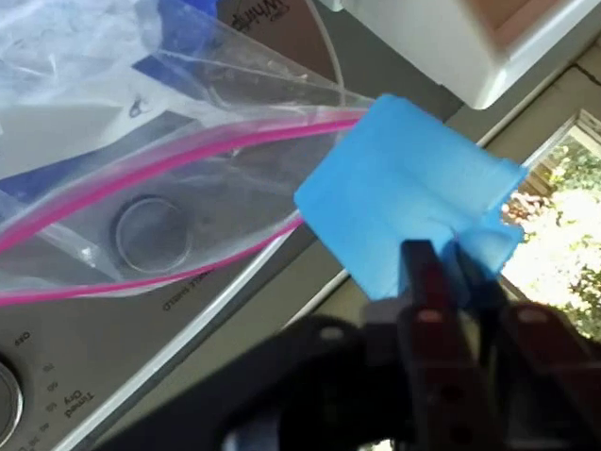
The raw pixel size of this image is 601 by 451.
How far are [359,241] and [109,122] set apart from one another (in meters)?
0.138

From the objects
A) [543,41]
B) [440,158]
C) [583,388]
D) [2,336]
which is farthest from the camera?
[543,41]

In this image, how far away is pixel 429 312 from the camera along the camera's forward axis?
0.128m

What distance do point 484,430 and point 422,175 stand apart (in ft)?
0.315

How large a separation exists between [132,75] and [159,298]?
0.229 metres

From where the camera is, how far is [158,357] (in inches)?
19.19

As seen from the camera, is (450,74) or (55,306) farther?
(450,74)

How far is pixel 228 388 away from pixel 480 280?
2.53 inches

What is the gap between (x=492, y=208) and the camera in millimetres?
166

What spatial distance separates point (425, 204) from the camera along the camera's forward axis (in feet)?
0.570

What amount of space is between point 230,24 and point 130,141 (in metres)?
0.241

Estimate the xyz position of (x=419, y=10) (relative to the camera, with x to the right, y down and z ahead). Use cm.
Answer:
(10.1, -18.3, 58.4)

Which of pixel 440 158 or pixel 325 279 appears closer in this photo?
pixel 440 158

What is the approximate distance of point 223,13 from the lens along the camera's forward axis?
485 millimetres

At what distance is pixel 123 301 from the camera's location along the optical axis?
1.551ft

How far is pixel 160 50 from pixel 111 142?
0.181m

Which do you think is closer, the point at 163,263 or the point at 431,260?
the point at 431,260

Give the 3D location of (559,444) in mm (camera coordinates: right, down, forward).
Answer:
(36, 31, 98)

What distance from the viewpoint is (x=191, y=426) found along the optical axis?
0.096 meters

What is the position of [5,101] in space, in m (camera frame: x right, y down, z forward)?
(-0.115, -0.049, 0.272)

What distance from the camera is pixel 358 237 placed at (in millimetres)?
182

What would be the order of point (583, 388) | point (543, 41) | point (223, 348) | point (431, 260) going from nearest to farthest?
1. point (583, 388)
2. point (431, 260)
3. point (543, 41)
4. point (223, 348)

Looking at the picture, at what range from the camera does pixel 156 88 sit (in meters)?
0.282
